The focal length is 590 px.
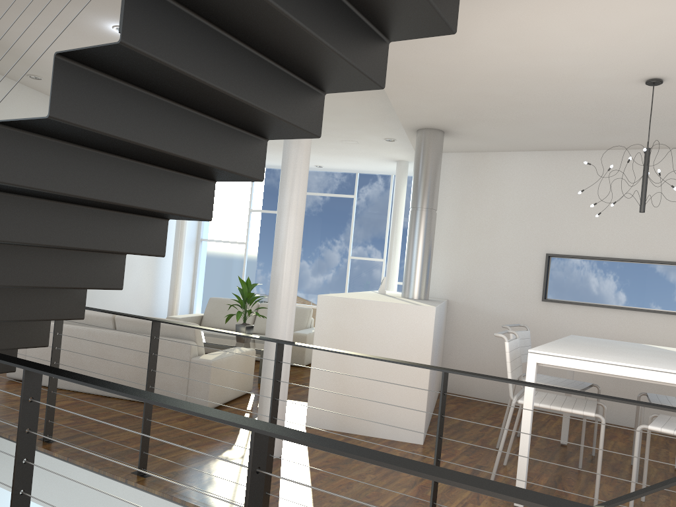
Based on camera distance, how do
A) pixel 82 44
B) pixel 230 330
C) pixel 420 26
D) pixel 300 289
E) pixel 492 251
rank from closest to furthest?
pixel 420 26
pixel 82 44
pixel 492 251
pixel 230 330
pixel 300 289

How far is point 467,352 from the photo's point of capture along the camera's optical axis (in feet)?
17.3

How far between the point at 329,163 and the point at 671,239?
431 cm

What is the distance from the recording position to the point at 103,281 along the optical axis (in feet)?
8.42

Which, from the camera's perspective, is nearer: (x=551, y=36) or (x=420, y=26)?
(x=420, y=26)

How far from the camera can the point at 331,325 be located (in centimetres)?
371

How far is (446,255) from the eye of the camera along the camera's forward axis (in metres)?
5.40

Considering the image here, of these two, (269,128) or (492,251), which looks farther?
(492,251)

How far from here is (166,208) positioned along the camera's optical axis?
2195 millimetres

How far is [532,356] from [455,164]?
10.0 feet

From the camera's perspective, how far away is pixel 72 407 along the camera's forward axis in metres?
3.66

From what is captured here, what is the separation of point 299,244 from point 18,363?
180 centimetres

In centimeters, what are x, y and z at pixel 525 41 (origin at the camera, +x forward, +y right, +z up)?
(284, 91, 110)

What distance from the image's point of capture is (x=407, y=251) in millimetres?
4684

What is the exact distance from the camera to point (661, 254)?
455 centimetres

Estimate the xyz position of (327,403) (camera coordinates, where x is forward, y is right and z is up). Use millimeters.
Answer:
(3706, -65, -850)

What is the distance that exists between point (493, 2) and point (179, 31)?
1509mm

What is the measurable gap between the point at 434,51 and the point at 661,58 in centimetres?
111

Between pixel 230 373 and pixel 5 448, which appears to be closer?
pixel 5 448

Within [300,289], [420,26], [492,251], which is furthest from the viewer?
[300,289]

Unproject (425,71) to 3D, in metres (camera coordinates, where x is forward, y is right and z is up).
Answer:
(3.37, 0.50, 1.14)

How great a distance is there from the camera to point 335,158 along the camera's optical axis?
7.33 metres

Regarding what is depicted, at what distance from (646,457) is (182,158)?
264 centimetres
